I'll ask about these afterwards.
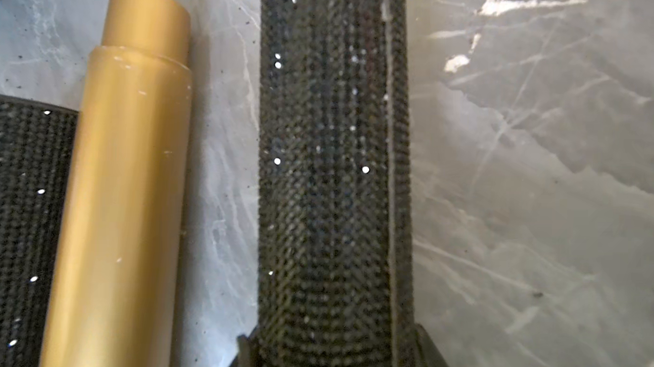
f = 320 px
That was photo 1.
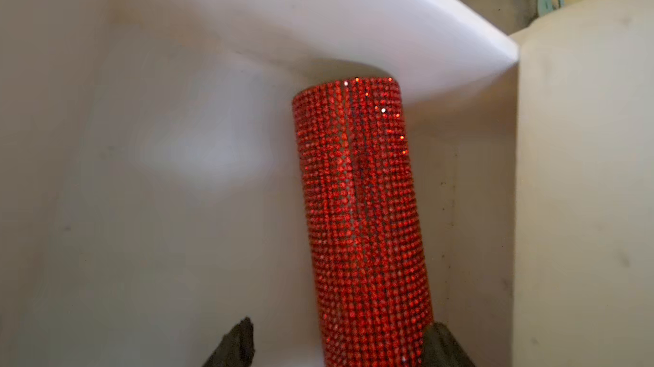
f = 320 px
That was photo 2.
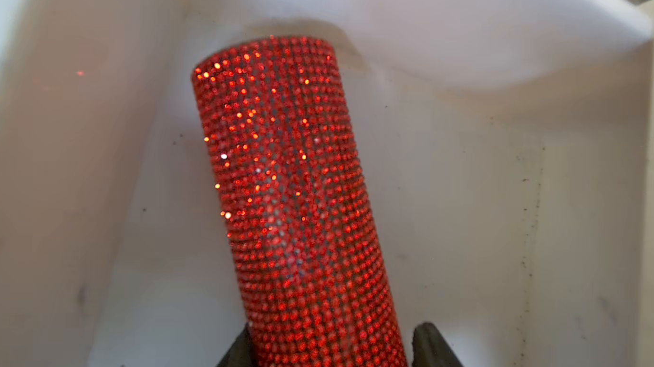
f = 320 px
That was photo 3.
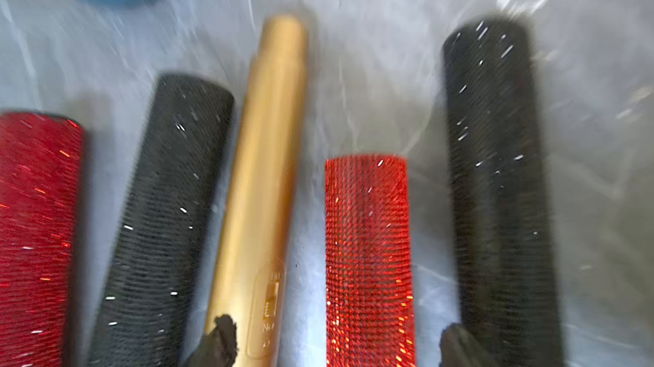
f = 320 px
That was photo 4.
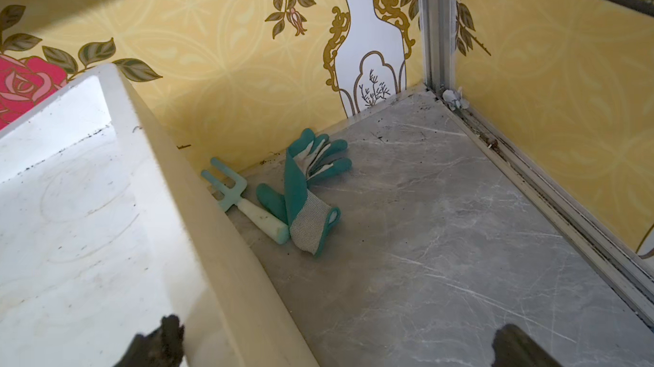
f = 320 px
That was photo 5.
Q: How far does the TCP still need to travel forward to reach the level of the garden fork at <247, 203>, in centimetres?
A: about 33.0 centimetres
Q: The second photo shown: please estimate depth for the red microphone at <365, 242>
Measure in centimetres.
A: about 10.1 centimetres
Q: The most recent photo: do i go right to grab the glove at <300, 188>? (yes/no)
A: no
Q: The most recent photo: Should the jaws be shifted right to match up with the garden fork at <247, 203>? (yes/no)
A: no
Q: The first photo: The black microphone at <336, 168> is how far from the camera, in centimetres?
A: about 7.4 centimetres
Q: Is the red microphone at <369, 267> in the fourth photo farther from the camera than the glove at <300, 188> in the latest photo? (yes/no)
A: no
